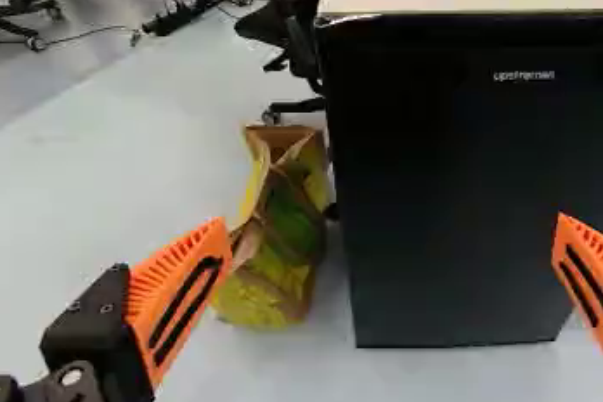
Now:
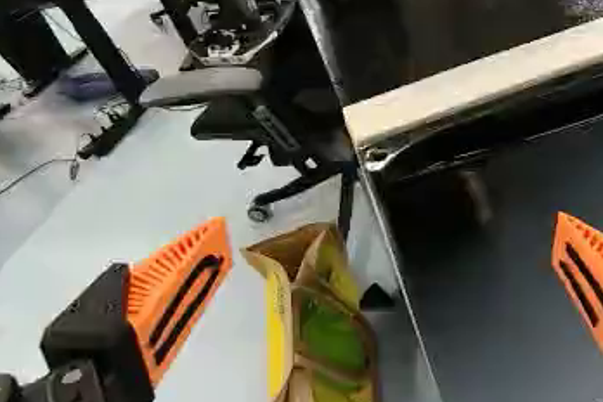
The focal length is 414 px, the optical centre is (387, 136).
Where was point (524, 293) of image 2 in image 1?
[416, 182]
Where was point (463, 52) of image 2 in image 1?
out of view
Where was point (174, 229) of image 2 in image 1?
[199, 110]
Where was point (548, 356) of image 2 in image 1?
[434, 258]
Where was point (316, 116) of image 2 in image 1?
hidden
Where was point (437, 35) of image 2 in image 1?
out of view
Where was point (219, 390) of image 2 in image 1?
hidden
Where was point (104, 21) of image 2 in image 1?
out of view
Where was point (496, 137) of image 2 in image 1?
[405, 37]
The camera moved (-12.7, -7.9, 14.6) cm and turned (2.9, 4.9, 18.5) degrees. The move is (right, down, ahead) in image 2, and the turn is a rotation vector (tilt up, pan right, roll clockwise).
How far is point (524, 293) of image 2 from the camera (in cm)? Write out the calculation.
Match in image 1: (416, 182)
Lens distortion: small
With the camera's turn undone = (416, 182) rotated by (-2.9, -4.9, -18.5) degrees = (398, 197)
Parallax in x = 398 - 524 = -126 px
Pixels from centre = 398 - 387 = 11 px
Depth = (focal length * move right - pixels from centre * move ahead) / parallax = (414 * (-12.7) - 11 * 14.6) / (-126) = (-5257.8 - 160.6) / (-126) = -5418.4 / (-126) = 43.0 cm
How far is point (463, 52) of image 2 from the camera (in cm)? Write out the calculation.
Match in image 1: out of view, so can't triangulate
Depth by eye ~ 36.7 cm
